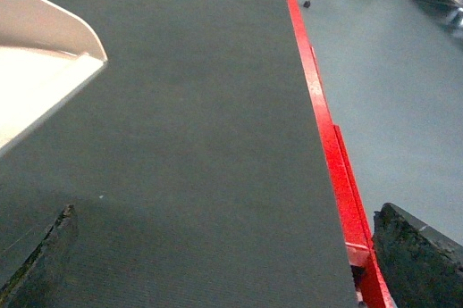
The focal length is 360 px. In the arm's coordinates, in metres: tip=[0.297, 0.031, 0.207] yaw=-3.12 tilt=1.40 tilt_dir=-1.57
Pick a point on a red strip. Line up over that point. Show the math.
Red strip: pixel (357, 232)
Going straight down, the gripper lands: below the image
Error right in the image ≈ 0.234 m
Error up in the image ≈ 0.188 m
Image right, in the arm's axes = (cos(yaw), sin(yaw)) = (cos(-3.12), sin(-3.12)) = (-1.000, -0.022)
Image up, in the arm's axes = (-sin(yaw), cos(yaw)) = (0.022, -1.000)
Move = error right × image right + error up × image up = 0.234 × (-1.000, -0.022) + 0.188 × (0.022, -1.000) = (-0.230, -0.193) m
New position = tip + move = (0.297, 0.031) + (-0.230, -0.193) = (0.067, -0.162) m
Distance to move = √((-0.230)² + (-0.193)²) = 0.300 m
Lined up before the move (within 0.02 m)? 0.300 ≥ 0.02, so no
